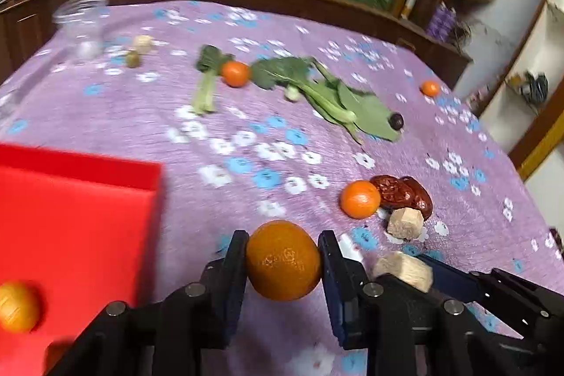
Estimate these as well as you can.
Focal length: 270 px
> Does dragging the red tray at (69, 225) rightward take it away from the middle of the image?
no
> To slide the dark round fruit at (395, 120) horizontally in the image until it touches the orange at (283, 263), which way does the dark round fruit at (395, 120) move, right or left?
left
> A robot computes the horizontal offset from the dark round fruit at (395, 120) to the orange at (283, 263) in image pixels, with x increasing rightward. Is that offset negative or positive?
negative
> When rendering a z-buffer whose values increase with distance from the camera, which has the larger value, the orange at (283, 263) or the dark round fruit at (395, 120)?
the dark round fruit
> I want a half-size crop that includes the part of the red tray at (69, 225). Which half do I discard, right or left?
right
